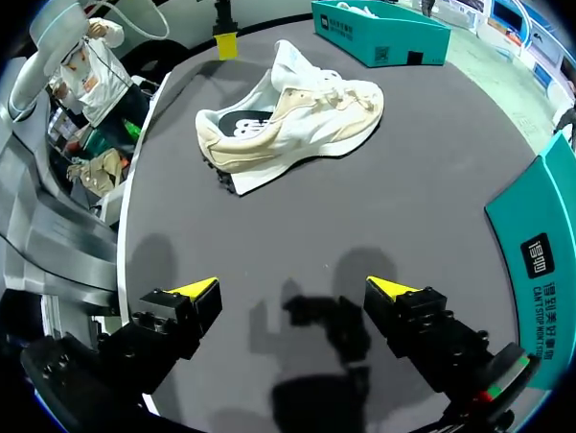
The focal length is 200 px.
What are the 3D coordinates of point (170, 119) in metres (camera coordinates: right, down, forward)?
(-0.319, -0.256, 0.435)

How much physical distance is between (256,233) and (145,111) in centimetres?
113.6

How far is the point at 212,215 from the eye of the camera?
0.285 meters

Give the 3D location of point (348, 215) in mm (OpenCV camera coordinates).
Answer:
(75, -1, 245)

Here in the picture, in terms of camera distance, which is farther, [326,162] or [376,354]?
[326,162]

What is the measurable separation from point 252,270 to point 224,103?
372 millimetres

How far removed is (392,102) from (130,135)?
1.274 meters

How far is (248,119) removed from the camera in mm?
246

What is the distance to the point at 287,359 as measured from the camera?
0.193 metres

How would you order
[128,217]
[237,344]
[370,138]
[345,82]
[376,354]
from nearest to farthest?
1. [376,354]
2. [237,344]
3. [345,82]
4. [370,138]
5. [128,217]

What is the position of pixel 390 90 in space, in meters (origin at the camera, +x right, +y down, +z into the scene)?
(0.211, -0.258, 0.322)

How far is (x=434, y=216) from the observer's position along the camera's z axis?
0.715 ft

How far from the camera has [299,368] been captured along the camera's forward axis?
18.6cm

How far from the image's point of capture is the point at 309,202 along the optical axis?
262 mm

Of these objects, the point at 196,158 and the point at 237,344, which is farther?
the point at 196,158

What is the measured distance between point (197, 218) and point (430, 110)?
0.465 metres

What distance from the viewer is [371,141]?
0.280m

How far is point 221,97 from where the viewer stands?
1.351 ft

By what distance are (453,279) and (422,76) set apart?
0.468 m

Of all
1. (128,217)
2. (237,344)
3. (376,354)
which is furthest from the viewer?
(128,217)

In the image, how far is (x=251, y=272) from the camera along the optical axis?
9.53 inches

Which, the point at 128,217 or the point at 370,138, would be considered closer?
the point at 370,138

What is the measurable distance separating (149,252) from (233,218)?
171mm
